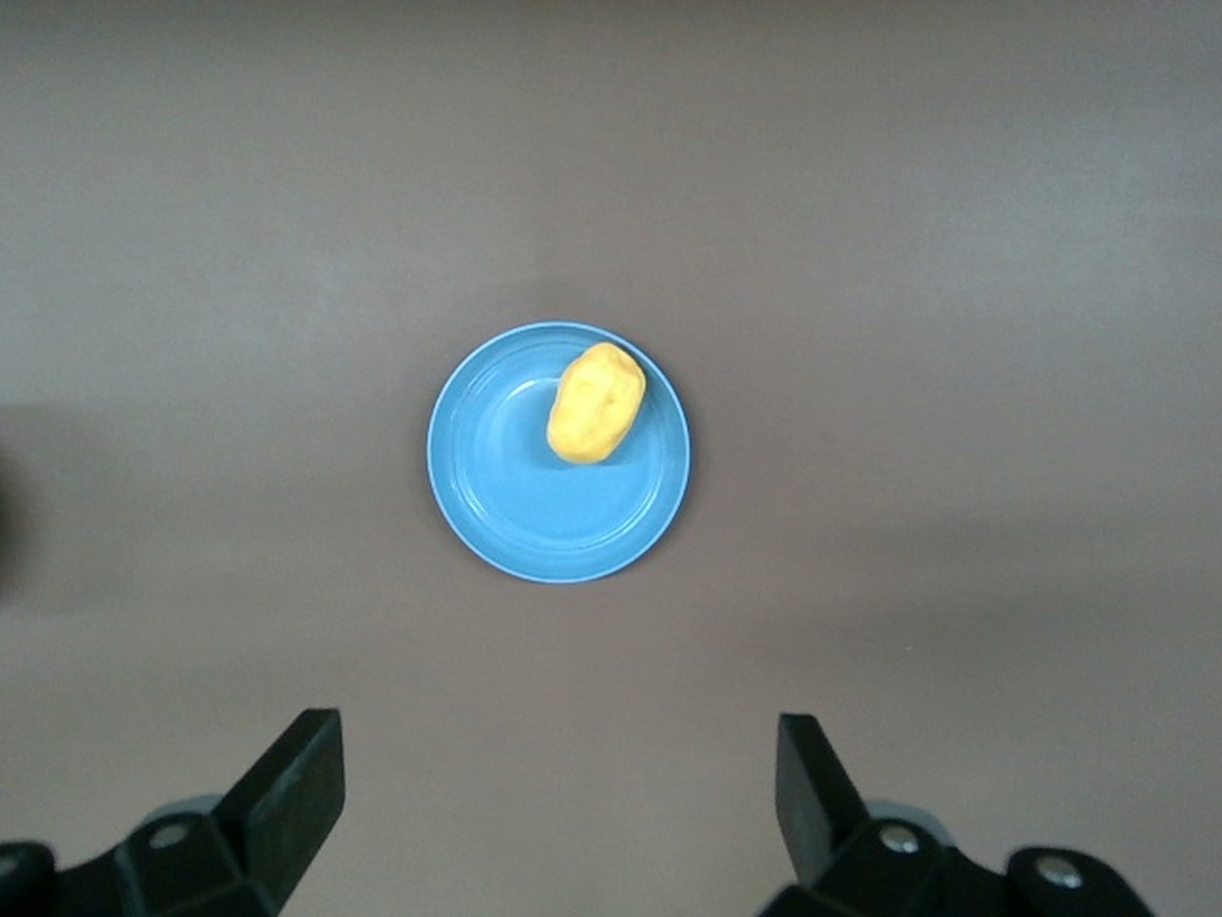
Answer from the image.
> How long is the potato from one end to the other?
around 4in
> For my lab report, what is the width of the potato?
around 2in
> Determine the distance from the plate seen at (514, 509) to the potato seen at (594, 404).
around 5in
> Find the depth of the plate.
around 23in
